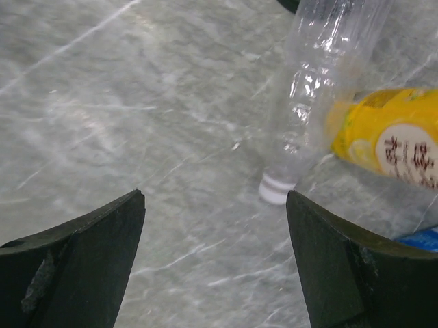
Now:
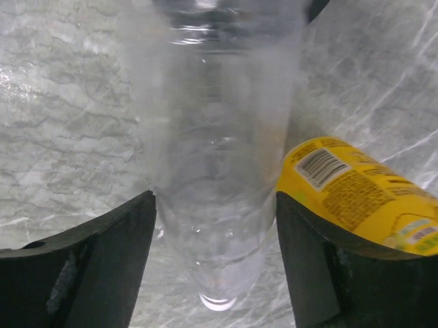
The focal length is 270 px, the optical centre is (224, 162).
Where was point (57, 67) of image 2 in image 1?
[208, 12]
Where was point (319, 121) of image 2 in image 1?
[363, 81]
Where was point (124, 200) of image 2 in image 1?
[219, 110]
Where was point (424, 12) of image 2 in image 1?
out of view
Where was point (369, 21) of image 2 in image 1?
[401, 15]
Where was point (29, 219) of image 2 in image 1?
[157, 108]
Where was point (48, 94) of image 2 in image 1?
[198, 26]
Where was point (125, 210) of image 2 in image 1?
on the gripper
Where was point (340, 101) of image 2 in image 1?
[379, 68]
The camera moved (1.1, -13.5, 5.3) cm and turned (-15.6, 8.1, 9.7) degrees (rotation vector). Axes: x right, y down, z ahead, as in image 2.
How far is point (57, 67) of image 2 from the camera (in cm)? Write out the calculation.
Same point in image 1: (208, 12)
Lens distortion: small
Without the rotation = (208, 12) rotated by (15.6, -8.1, -9.7) degrees = (121, -101)
Parallax in y = -101 - 67 = -168 px
Pixels from centre = -101 - 162 = -263 px
Depth = (focal length * move down - pixels from centre * move ahead) / parallax = (270 * (-13.5) - (-263) * 5.3) / (-168) = (-3645 - (-1393.9)) / (-168) = -2251.1 / (-168) = 13.4 cm
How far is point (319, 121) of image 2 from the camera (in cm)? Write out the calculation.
Same point in image 1: (363, 81)
Lens distortion: small
Without the rotation = (363, 81) rotated by (15.6, -8.1, -9.7) degrees = (310, -22)
Parallax in y = -22 - 121 = -143 px
Pixels from centre = -22 - 162 = -184 px
Depth = (focal length * move down - pixels from centre * move ahead) / parallax = (270 * (-13.5) - (-184) * 5.3) / (-143) = (-3645 - (-975.2)) / (-143) = -2669.8 / (-143) = 18.7 cm
